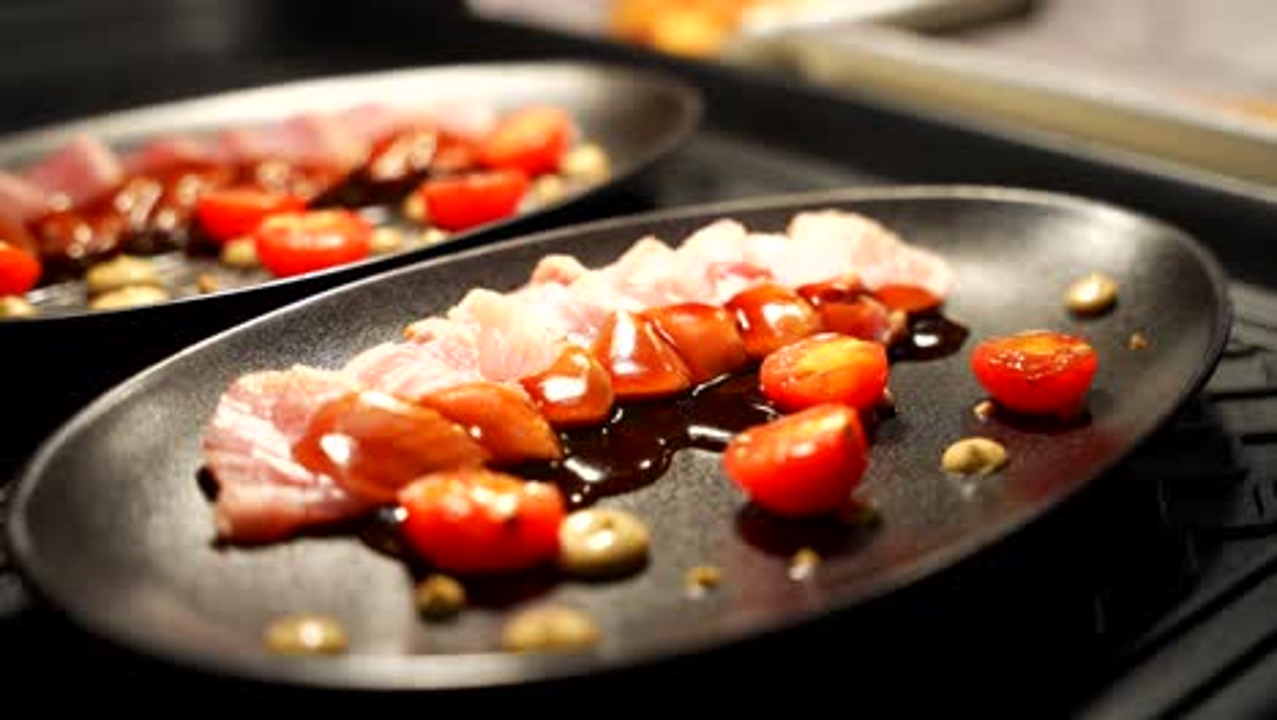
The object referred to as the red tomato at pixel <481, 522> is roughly 2.8 cm long.
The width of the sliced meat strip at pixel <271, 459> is 3.4 cm.
